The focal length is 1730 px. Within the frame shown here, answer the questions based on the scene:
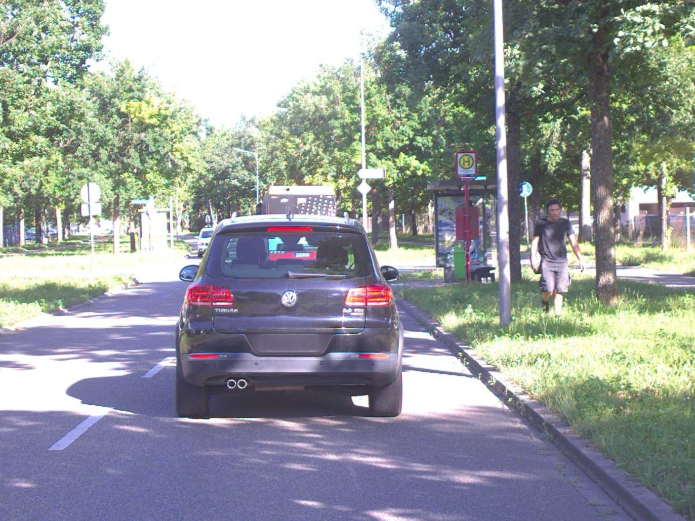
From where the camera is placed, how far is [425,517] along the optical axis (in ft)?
30.8

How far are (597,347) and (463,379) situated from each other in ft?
5.59

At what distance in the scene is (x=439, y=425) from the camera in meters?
13.8

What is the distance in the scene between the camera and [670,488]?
9.66 m

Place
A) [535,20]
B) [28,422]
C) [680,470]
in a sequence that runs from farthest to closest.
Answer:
[535,20] > [28,422] > [680,470]

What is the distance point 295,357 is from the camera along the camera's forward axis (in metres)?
13.0

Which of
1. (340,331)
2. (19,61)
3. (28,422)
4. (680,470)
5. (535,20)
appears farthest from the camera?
(19,61)

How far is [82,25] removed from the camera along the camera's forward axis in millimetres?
45268

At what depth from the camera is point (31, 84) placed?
4273 cm

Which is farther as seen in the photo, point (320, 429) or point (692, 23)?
point (692, 23)

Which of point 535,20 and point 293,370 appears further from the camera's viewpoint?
point 535,20

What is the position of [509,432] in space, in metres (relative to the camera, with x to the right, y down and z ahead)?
(1.25, 1.31, 13.33)

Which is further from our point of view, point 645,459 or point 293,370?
point 293,370

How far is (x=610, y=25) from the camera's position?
82.0 feet

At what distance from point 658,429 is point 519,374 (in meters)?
5.96

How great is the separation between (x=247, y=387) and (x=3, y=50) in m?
31.6

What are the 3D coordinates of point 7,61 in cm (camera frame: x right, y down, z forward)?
(-866, -504, 4423)

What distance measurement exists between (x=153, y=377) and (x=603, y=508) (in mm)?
9202

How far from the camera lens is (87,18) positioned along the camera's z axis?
152 ft

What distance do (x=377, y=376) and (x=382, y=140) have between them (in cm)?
6472

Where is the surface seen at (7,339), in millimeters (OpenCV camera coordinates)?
(-5236, 1214, 26694)

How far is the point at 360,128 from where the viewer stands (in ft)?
250

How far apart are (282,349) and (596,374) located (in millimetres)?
2976
